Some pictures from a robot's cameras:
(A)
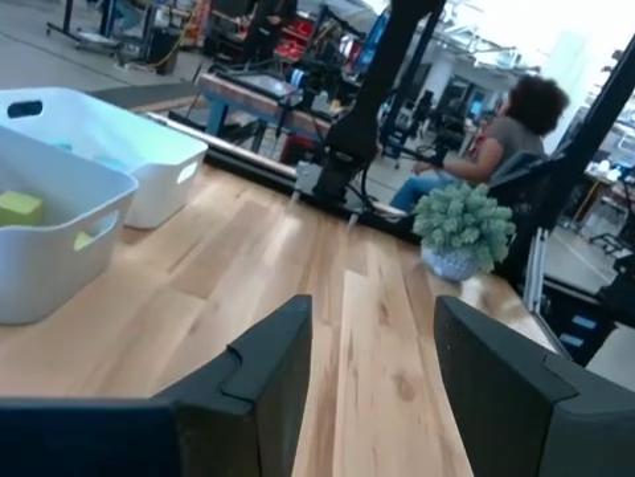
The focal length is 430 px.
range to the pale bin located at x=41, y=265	29 cm.
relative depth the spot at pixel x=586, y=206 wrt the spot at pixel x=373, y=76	373 cm.
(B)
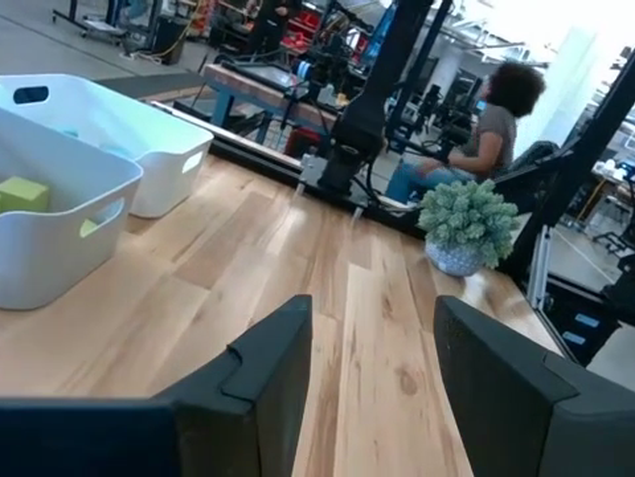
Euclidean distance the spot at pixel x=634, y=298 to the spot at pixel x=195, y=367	84 cm.
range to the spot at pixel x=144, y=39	497 cm.
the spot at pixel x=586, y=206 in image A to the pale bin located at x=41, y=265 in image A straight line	511 cm.
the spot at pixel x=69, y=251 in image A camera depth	30 cm.
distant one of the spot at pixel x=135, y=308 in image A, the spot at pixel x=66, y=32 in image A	The spot at pixel x=66, y=32 in image A.
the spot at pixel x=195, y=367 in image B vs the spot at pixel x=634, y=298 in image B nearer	The spot at pixel x=195, y=367 in image B.
